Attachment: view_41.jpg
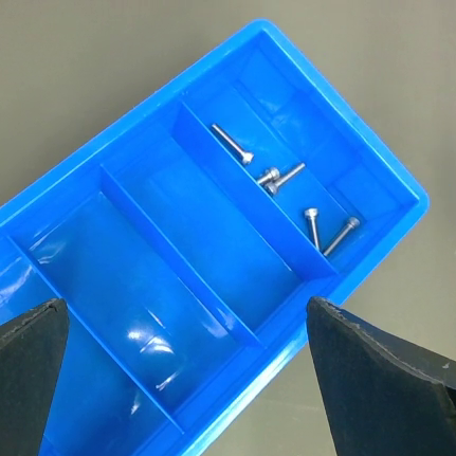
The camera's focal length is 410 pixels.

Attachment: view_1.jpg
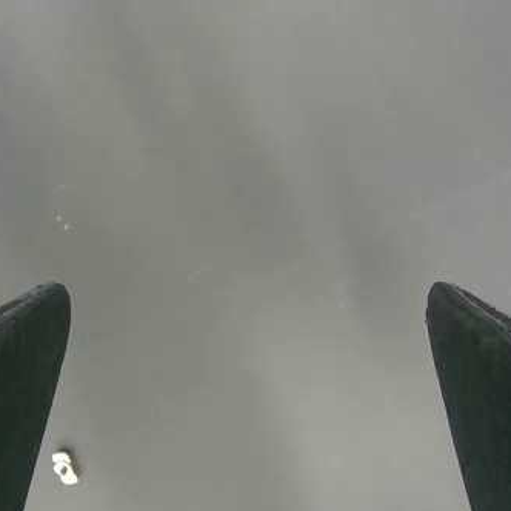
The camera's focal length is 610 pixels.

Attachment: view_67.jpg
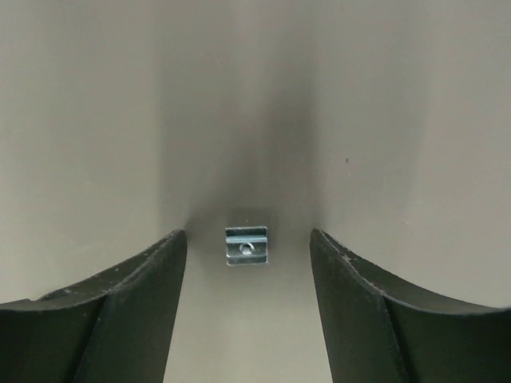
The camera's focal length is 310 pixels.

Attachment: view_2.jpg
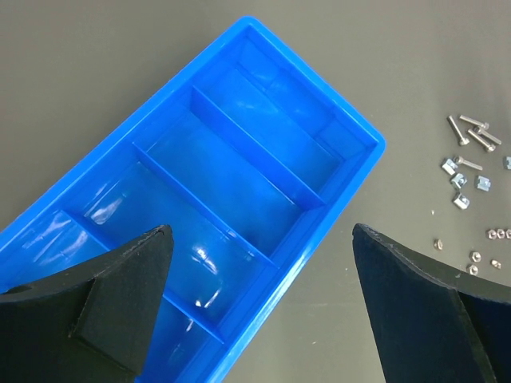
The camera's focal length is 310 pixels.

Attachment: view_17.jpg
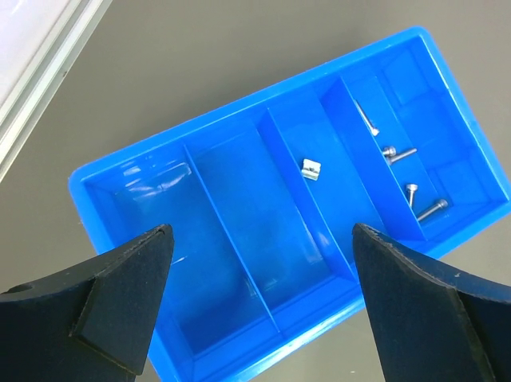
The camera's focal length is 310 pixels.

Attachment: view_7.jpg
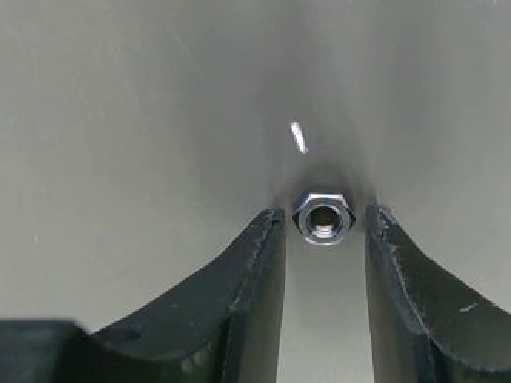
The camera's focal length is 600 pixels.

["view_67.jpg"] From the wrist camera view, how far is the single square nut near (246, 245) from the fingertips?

around 0.5 centimetres

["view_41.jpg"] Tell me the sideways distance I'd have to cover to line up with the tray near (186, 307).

right: 0.1 centimetres

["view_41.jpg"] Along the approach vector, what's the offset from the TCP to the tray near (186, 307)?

around 11.1 centimetres

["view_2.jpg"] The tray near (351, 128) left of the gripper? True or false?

false

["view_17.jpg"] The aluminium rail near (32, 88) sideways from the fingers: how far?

left: 25.1 centimetres

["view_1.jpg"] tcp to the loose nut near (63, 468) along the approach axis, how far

around 1.1 centimetres

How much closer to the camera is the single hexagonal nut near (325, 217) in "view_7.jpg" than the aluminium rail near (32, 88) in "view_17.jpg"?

18.7 centimetres

